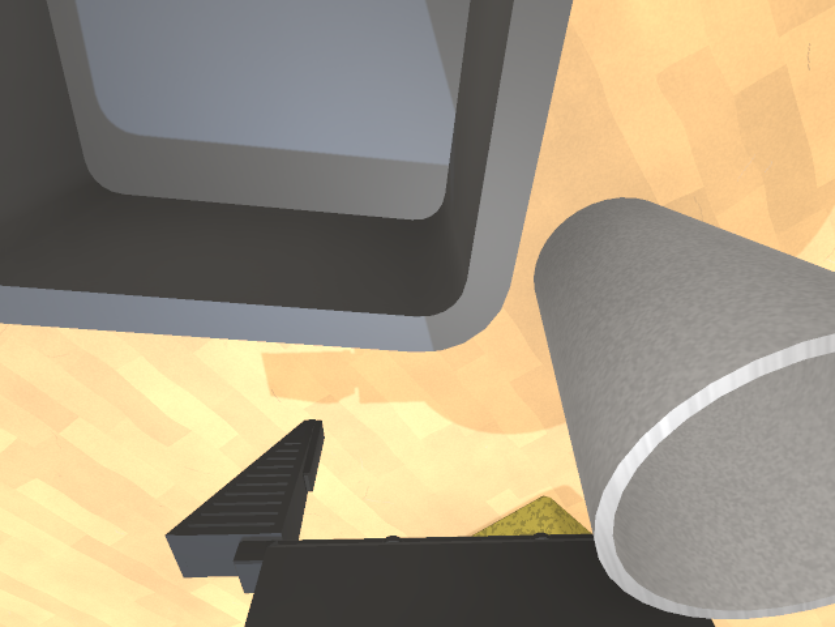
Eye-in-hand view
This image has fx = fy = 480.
sideways move needed to align with point (784,123) in meters? -> 0.09 to the right
Compute the depth of the cup seen at (662,357) in camera coordinates. Give it in meters. -> 0.07
Find the offset of point (624,178) from the fingertip point, expressed in the gripper frame. Give it in meters. -> 0.05 to the right, 0.08 up, 0.02 forward
Relative to the hand, does the cup seen at (662,357) fall on the left or right? -> right
lateral offset of point (198,416) from the gripper fingers in meters? -> 0.09 to the left
